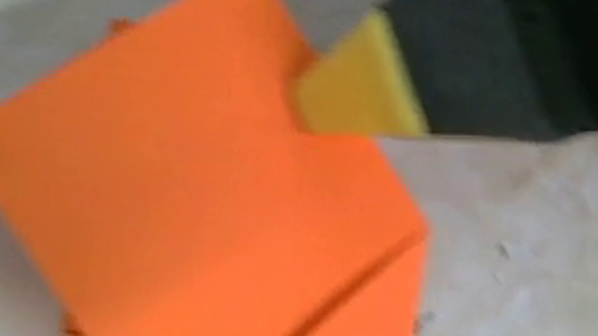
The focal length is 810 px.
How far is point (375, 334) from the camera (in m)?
0.214
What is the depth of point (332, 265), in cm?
21.4
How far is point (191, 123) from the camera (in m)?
0.208
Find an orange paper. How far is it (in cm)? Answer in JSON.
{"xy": [193, 226], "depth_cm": 20.2}
